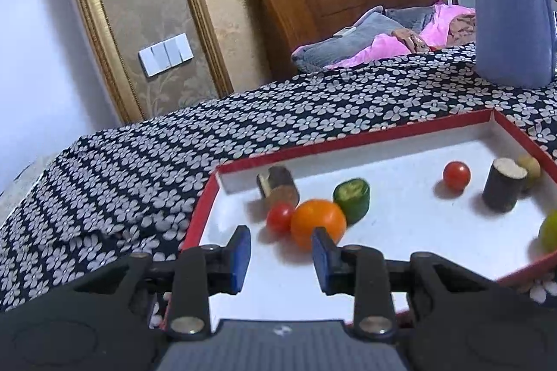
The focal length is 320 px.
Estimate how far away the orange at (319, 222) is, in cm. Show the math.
Physical size ≈ 4.4 cm
Opposite edges: (290, 230), (344, 216)
Size in pixels = √((344 - 290)² + (230 - 216)²) = 56 px
Distance = focal length × physical size / size in pixels = 320 × 4.4 / 56 = 25.1 cm
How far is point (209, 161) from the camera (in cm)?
43.3
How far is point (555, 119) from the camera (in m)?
0.287
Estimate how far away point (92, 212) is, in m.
0.396
